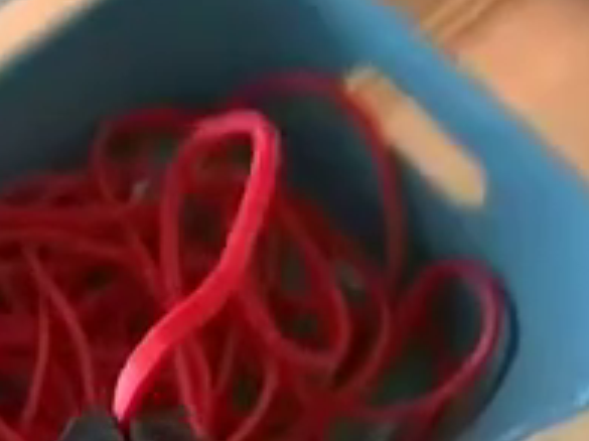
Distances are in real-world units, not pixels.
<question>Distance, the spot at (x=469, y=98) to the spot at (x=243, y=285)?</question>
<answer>My estimate is 0.048 meters.</answer>
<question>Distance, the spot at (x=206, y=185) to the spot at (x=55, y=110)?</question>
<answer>My estimate is 0.032 meters.</answer>
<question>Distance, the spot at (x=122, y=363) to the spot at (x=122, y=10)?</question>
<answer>My estimate is 0.063 meters.</answer>
